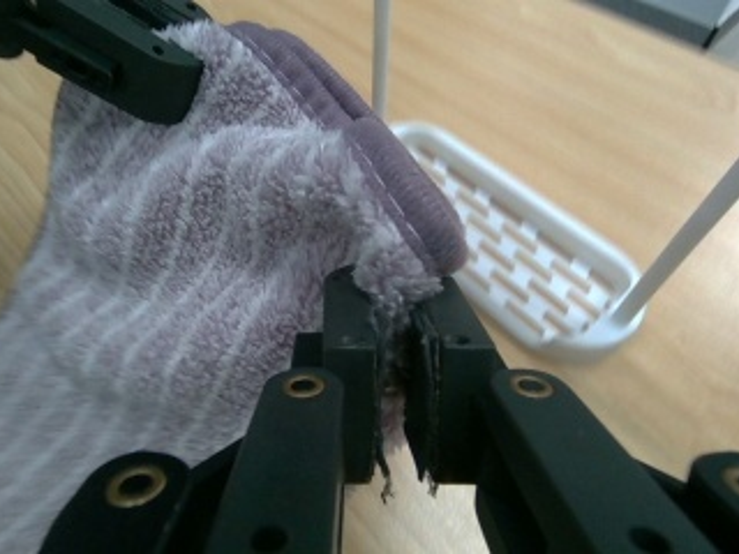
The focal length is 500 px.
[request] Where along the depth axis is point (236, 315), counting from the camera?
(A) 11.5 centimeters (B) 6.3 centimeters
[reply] A
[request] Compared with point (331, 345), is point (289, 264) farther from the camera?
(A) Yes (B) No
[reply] A
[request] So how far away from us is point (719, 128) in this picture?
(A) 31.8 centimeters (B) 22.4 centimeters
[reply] A
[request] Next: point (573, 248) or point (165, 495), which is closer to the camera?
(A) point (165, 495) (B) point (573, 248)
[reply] A
